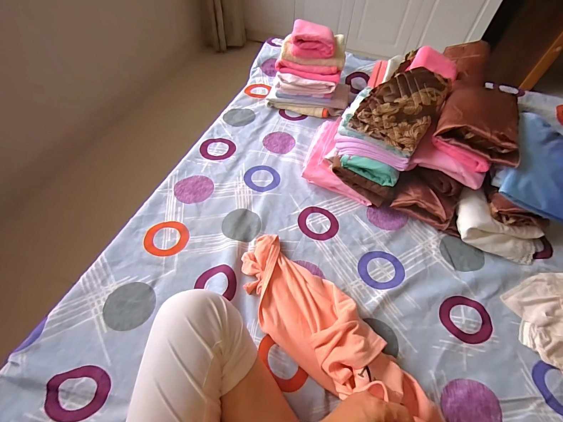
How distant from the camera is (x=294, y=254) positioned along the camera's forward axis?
0.604 m

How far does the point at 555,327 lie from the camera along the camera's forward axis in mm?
517

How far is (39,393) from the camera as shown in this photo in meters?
0.455

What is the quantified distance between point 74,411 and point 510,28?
6.812 ft

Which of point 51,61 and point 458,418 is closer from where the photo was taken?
point 458,418

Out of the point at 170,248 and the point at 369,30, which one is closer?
the point at 170,248

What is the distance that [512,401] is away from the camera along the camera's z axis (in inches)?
17.78

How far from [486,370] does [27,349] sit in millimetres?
791

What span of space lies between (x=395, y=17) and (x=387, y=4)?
7.9cm

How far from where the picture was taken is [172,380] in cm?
33.1

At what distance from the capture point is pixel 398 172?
0.616 meters

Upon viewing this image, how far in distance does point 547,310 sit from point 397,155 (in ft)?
1.342

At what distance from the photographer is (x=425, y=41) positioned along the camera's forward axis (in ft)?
4.982

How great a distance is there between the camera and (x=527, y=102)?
32.96 inches

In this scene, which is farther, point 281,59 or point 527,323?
point 281,59

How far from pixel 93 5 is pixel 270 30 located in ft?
3.152

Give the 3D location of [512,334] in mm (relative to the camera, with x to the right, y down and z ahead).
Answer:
(431, 231, 518)

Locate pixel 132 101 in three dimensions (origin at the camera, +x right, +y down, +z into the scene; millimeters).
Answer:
(-920, -676, 1716)

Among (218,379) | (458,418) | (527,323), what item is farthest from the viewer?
(527,323)

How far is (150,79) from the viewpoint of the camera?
1.752 metres

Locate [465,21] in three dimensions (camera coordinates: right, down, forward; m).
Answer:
(0.915, -0.943, 1.384)

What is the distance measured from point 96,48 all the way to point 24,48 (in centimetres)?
42.9

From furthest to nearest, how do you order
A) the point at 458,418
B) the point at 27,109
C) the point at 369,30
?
the point at 369,30
the point at 27,109
the point at 458,418
